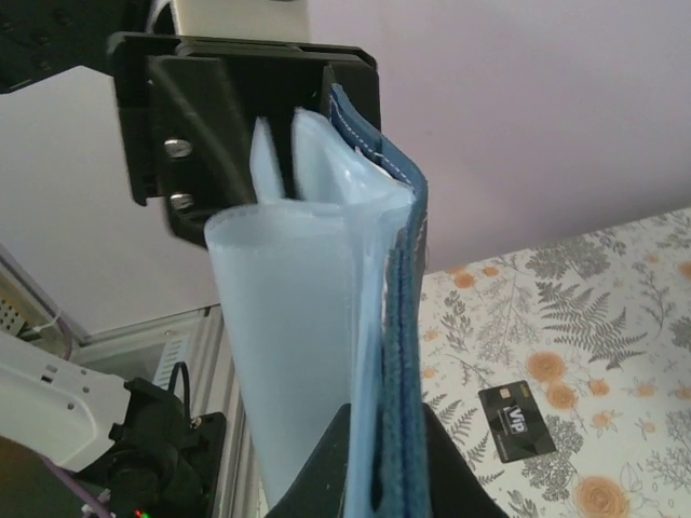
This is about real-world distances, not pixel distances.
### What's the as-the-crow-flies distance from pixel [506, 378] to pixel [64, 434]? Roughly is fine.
~0.41 metres

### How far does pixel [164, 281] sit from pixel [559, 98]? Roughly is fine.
~0.60 metres

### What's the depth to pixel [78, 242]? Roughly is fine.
~0.66 metres

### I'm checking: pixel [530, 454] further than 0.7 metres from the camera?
nope

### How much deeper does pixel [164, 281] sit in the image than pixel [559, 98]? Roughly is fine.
~0.14 metres

